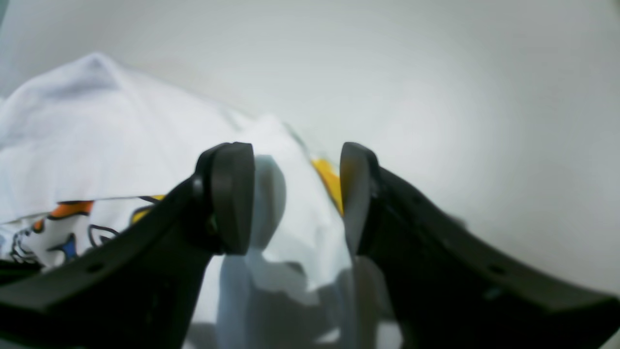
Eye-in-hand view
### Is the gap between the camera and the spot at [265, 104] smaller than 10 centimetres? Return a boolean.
False

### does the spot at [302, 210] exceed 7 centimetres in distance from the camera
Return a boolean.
True

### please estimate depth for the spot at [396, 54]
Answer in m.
0.130

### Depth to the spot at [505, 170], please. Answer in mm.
111

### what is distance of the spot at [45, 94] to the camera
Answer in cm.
21.2

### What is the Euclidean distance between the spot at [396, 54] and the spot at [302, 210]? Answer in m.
0.091

